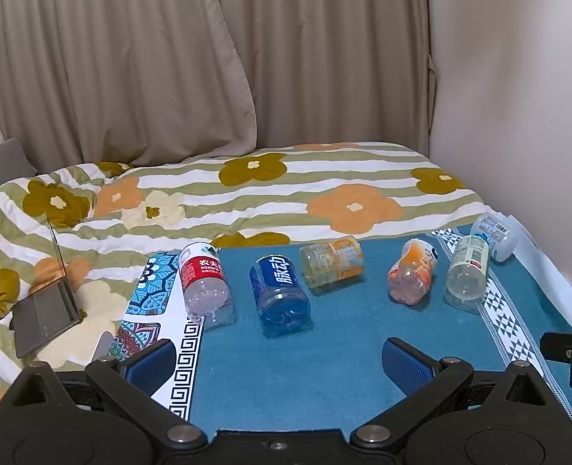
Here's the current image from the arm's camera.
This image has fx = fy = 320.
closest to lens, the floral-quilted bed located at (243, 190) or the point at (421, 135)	The floral-quilted bed located at (243, 190)
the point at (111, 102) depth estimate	129 cm
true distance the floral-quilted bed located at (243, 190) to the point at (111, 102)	86 cm
